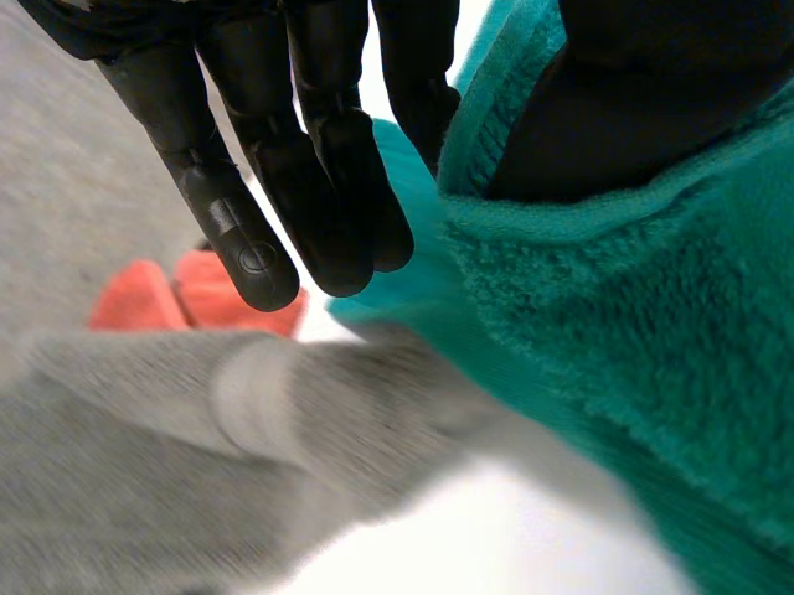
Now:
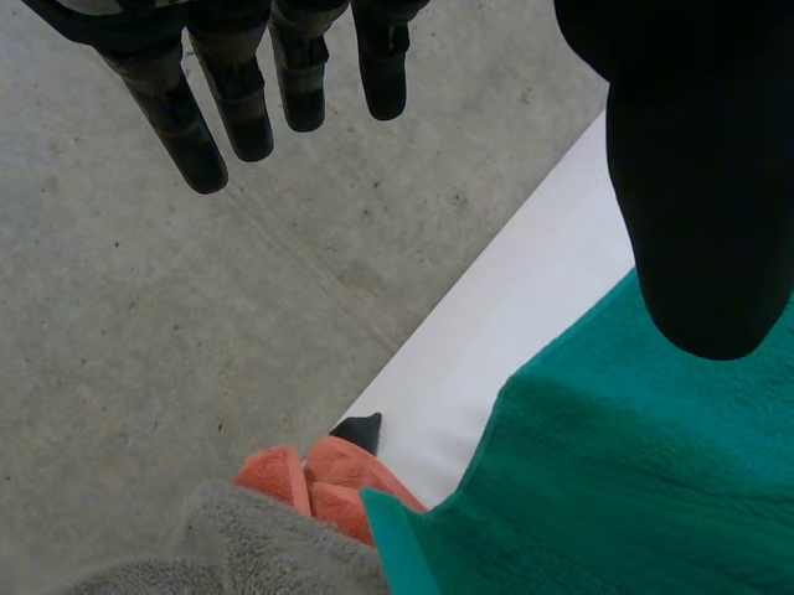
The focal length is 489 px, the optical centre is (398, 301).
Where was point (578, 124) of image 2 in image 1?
out of view
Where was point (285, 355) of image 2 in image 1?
[135, 194]
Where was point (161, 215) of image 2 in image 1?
out of view
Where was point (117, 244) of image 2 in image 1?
out of view
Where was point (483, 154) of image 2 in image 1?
out of view
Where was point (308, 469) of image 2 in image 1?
[176, 281]
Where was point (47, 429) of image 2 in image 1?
out of view
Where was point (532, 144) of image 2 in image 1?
out of view
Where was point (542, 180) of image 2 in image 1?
out of view
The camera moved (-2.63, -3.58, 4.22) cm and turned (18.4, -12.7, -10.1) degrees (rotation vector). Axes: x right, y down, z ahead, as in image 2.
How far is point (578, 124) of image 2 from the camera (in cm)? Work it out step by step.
In image 1: out of view, so can't triangulate
Estimated depth ≈ 76.6 cm
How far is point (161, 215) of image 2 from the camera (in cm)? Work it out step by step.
In image 1: out of view, so can't triangulate
Estimated depth ≈ 54.1 cm
